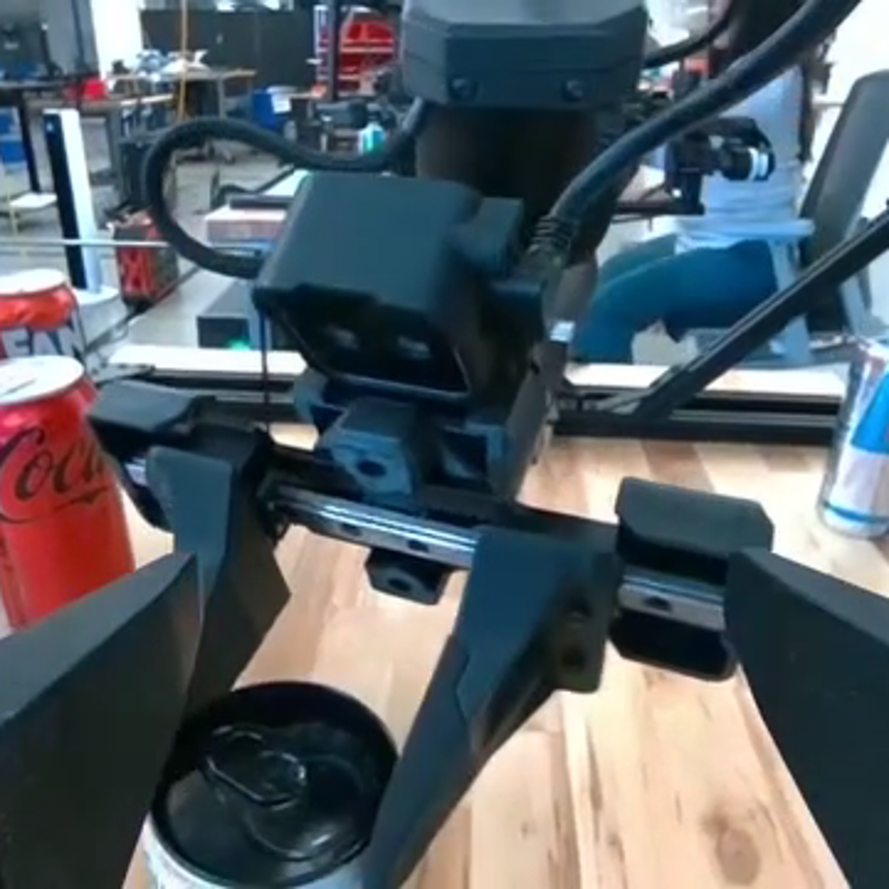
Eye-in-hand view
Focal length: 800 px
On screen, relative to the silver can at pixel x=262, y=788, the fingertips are higher.
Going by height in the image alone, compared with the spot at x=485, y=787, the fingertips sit higher.
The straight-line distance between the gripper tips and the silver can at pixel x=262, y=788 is 4 inches.
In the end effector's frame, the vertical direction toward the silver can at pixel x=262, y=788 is down.
